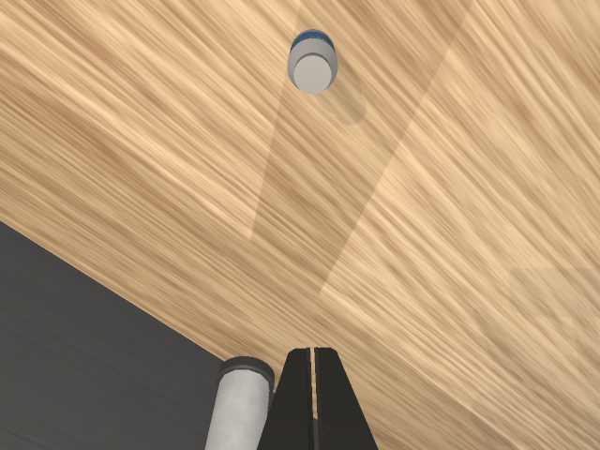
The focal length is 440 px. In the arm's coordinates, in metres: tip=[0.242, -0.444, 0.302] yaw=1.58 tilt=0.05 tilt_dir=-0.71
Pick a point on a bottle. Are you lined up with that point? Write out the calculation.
Bottle: pixel (312, 62)
Spot straight below the gripper: (312, 83)
Error right in the image ≈ 0.001 m
Error up in the image ≈ 0.016 m
Image right, in the arm's axes = (cos(yaw), sin(yaw)) = (cos(1.58), sin(1.58)) = (-0.009, 1.000)
Image up, in the arm's axes = (-sin(yaw), cos(yaw)) = (-1.000, -0.009)
Move = error right × image right + error up × image up = 0.001 × (-0.009, 1.000) + 0.016 × (-1.000, -0.009) = (-0.016, 0.001) m
Goal = tip + move = (0.242, -0.444) + (-0.016, 0.001) = (0.226, -0.443) m
Distance to move = √((-0.016)² + 0.001²) = 0.016 m
Lined up (within 0.02 m)? 0.016 < 0.02, so yes
